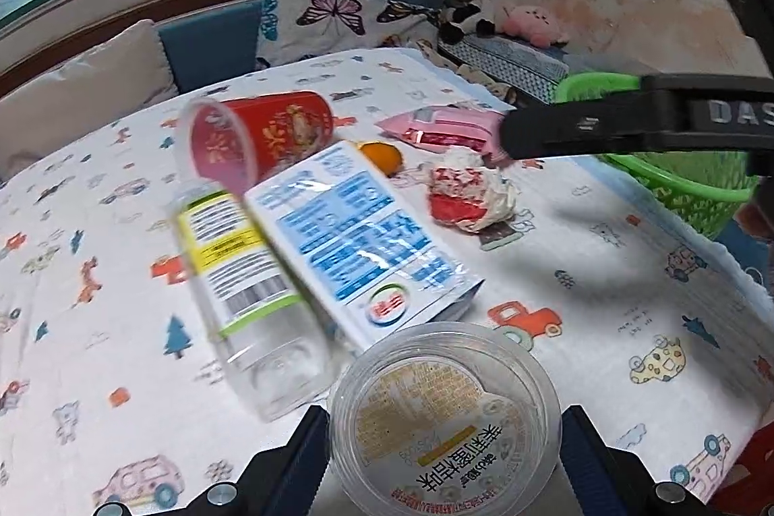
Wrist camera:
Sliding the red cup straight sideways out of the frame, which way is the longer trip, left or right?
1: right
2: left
1
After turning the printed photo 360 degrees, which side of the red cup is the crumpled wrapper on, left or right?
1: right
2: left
1
